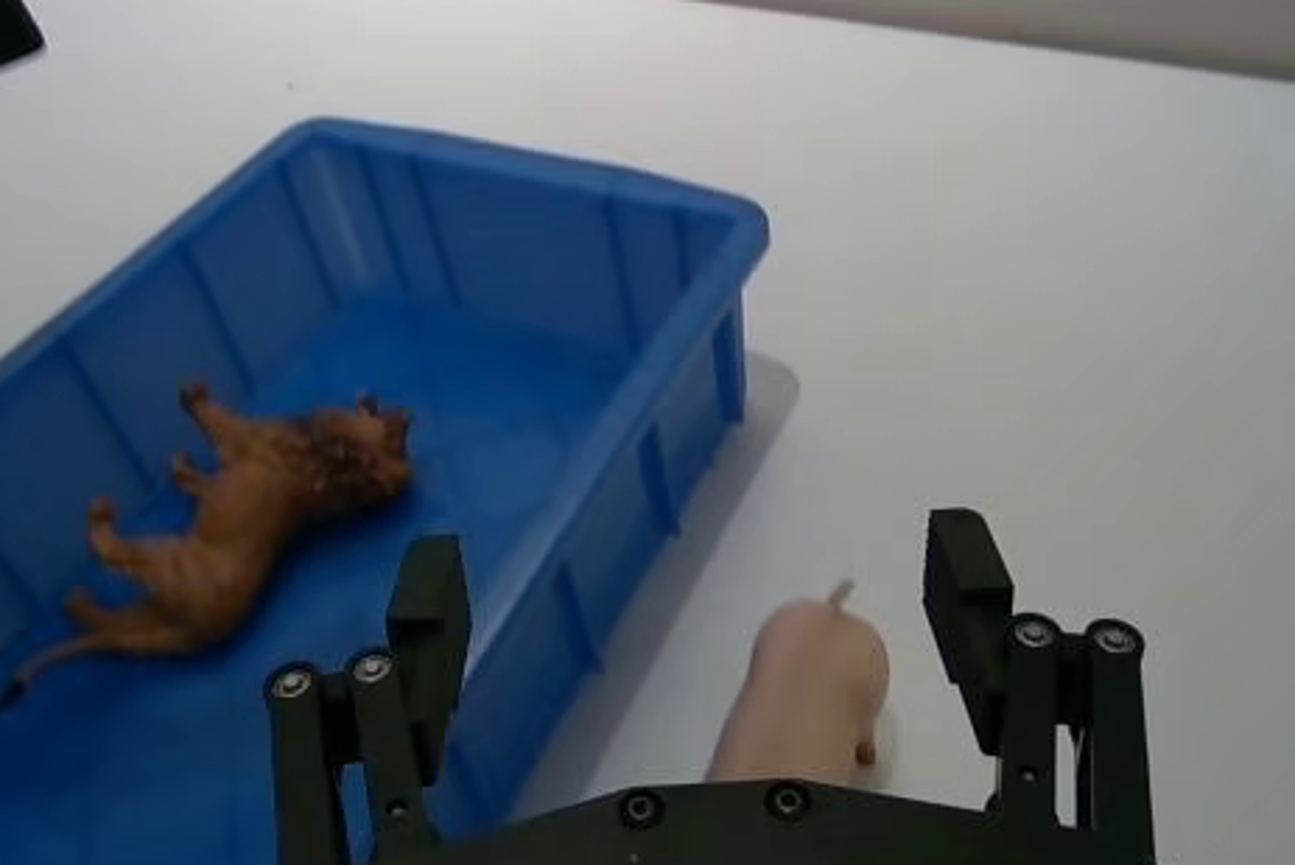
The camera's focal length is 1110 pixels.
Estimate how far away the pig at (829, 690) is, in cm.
24.9
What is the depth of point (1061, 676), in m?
0.15
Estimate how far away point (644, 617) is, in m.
0.30
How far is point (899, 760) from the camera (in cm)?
26.6
